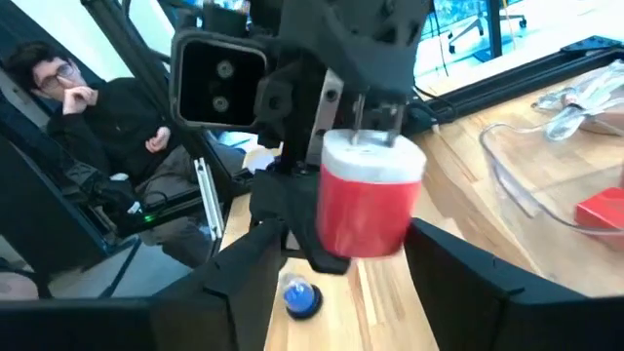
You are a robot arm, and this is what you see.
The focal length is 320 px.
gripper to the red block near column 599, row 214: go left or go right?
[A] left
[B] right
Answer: B
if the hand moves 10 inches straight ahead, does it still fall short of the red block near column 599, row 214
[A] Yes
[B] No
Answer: B
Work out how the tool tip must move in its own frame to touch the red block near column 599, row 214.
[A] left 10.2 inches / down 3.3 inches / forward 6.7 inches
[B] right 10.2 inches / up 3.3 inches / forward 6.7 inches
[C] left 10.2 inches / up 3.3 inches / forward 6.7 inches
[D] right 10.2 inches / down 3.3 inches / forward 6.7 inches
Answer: D
